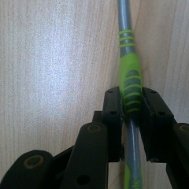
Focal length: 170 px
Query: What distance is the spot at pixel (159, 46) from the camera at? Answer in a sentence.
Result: The camera's distance to the spot at pixel (159, 46) comes out to 96 millimeters.
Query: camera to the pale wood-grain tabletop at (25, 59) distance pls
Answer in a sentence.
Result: The pale wood-grain tabletop at (25, 59) sits 107 millimeters from the camera.
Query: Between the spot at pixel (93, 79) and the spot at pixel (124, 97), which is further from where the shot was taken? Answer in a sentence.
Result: Of the pair the spot at pixel (124, 97) and the spot at pixel (93, 79), the one farther out is the spot at pixel (93, 79).
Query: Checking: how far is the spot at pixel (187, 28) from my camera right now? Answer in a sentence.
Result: The spot at pixel (187, 28) lies at roughly 92 millimeters from the camera.
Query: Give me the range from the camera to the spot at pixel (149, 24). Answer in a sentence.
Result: The spot at pixel (149, 24) lies at roughly 94 millimeters from the camera.
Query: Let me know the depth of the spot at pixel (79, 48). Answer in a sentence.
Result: The spot at pixel (79, 48) lies at roughly 102 millimeters from the camera.
